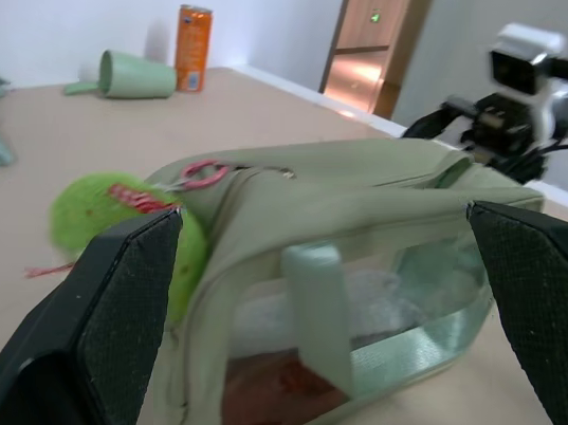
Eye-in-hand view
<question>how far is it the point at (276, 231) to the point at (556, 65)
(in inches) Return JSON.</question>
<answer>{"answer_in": 11.4}</answer>
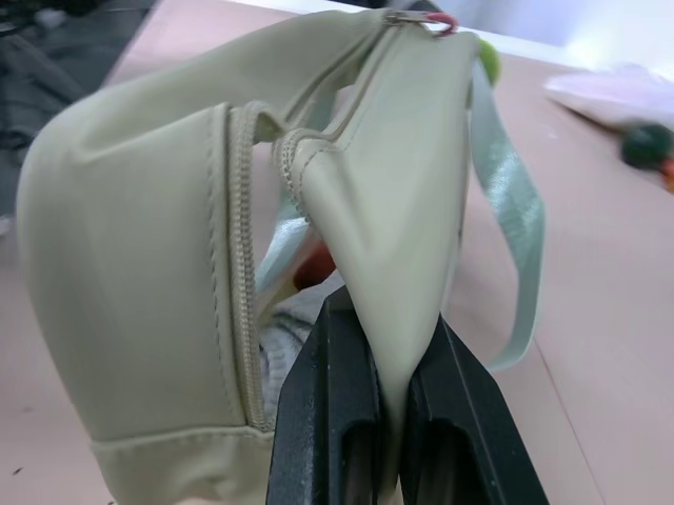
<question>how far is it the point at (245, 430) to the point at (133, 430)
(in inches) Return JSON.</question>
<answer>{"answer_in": 0.9}</answer>
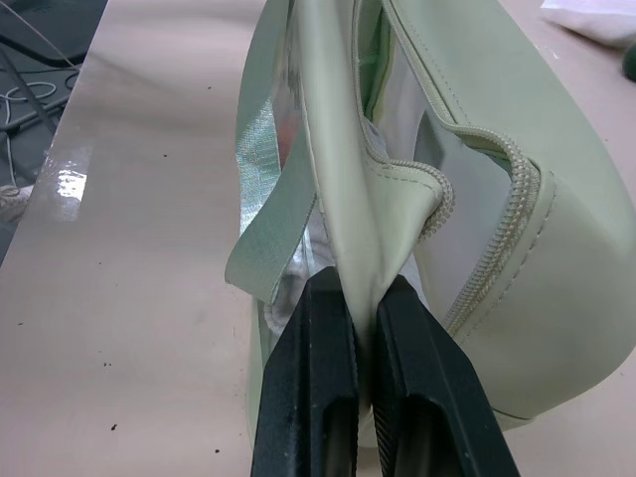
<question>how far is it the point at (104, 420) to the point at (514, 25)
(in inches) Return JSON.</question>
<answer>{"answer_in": 8.9}</answer>
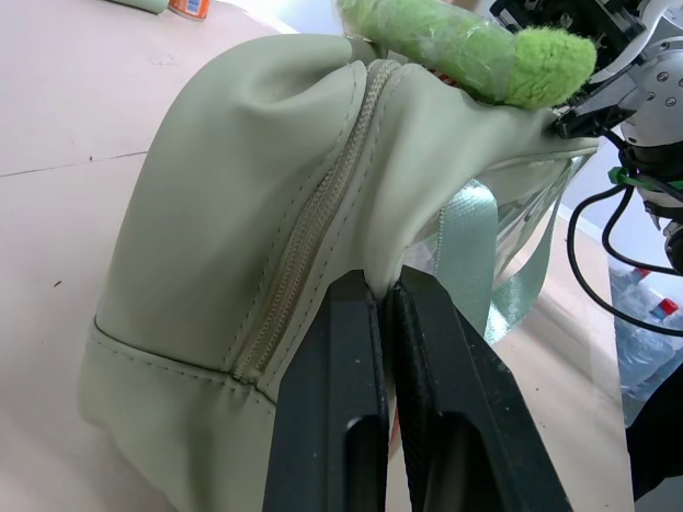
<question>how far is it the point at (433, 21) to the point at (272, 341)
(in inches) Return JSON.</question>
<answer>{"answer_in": 3.8}</answer>
